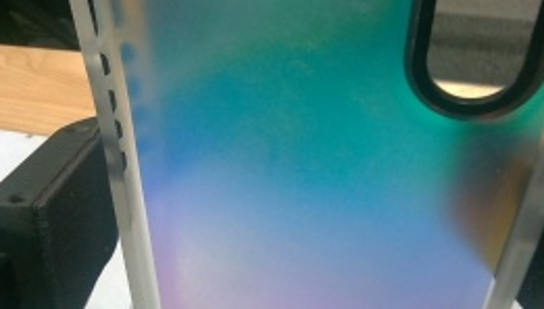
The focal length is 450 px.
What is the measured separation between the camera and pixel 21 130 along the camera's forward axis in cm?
32.3

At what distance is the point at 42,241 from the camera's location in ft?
0.220

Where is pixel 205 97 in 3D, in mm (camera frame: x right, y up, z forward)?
(-10, 8, 65)

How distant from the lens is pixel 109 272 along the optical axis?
0.737ft

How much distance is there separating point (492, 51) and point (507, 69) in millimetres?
76

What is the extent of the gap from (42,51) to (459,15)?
125.7cm

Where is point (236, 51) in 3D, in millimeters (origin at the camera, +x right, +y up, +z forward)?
(-5, 14, 62)

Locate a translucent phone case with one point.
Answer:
(313,161)

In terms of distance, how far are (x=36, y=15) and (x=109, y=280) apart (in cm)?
144.6

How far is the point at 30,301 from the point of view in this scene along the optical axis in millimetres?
70

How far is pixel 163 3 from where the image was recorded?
5.9 cm

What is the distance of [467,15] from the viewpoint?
133.7 centimetres

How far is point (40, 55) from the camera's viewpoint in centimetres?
37.9

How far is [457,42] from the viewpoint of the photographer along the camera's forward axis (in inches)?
50.37
